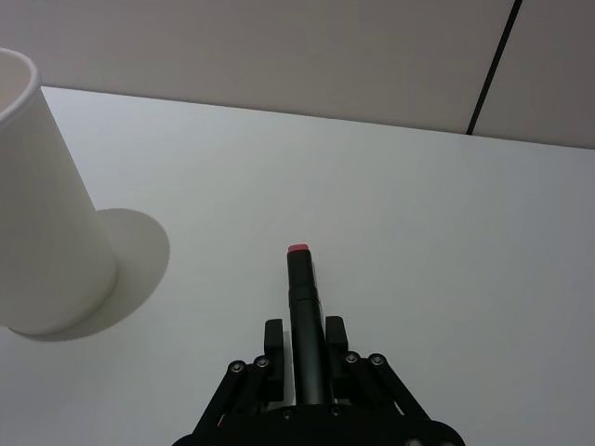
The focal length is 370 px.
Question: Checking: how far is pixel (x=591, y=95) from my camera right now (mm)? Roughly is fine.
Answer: 258

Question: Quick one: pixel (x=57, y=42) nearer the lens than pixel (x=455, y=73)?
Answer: No.

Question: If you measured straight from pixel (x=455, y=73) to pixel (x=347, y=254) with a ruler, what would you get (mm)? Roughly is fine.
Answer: 161

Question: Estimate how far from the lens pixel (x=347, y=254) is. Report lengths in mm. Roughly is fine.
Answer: 233

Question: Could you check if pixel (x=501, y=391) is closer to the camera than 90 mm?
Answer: No.

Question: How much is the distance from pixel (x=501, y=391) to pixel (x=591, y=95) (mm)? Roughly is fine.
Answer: 221

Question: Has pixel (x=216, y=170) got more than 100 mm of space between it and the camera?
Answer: Yes.

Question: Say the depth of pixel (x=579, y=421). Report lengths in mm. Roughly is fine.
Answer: 168

